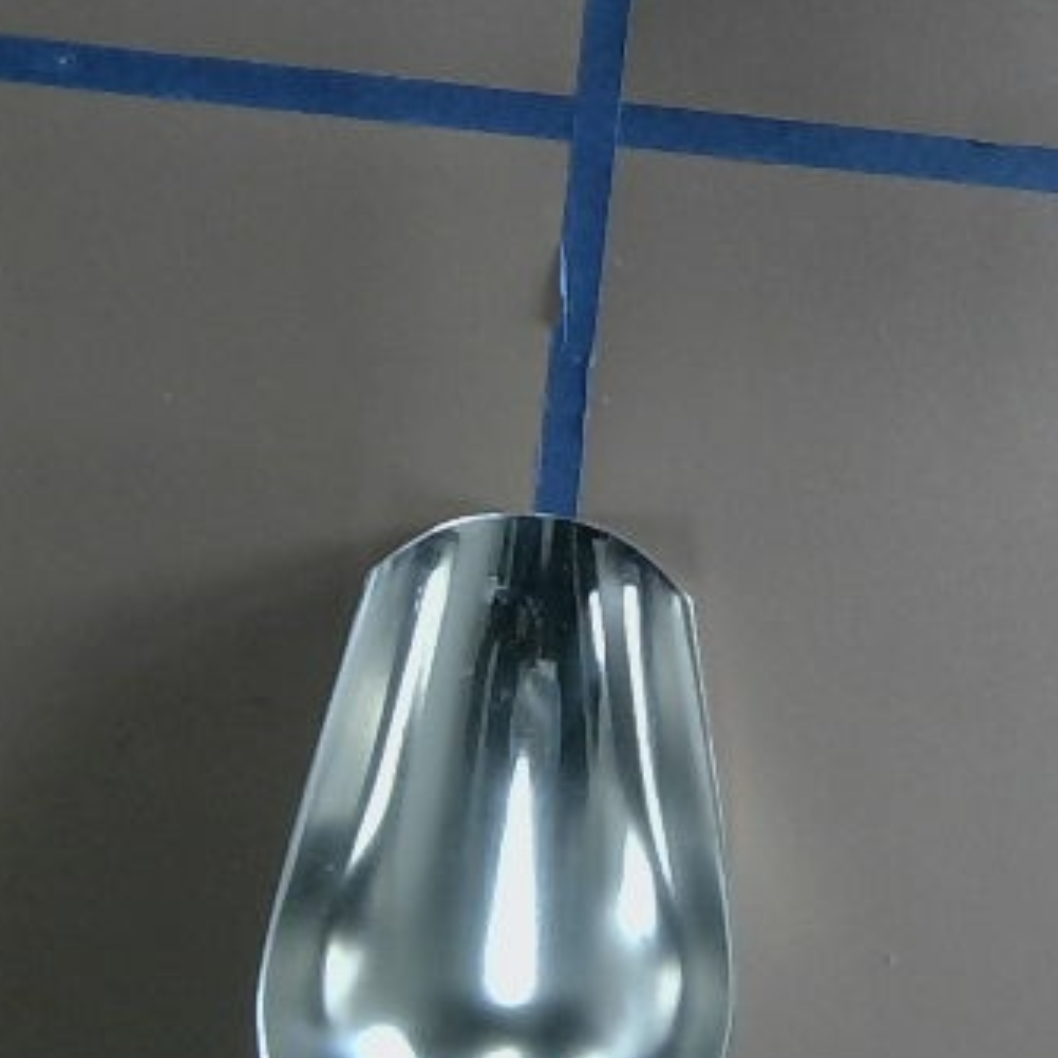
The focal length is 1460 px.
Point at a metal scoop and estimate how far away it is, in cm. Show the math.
Pixel: (495, 970)
Opposite edges: (283, 883), (723, 883)
Size in the image = 723 - 283 = 440 px
Actual size: about 9.3 cm
Depth = focal length * actual size / size in the image = 1460 * 9.3 / 440 = 30.9 cm
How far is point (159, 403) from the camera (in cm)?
33.0
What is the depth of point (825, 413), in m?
0.335
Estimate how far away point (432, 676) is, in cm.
31.7
